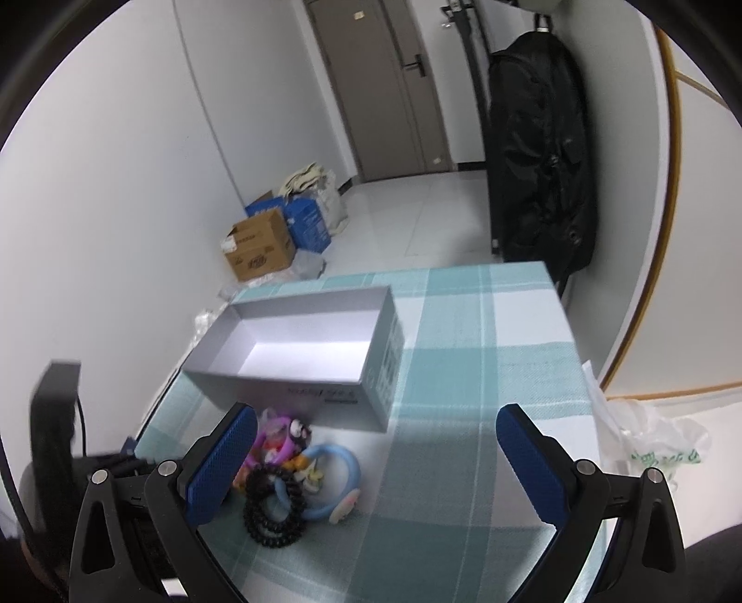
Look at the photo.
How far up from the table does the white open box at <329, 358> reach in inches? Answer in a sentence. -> Its top is 2.4 inches up.
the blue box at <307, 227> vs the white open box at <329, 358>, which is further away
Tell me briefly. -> The blue box.
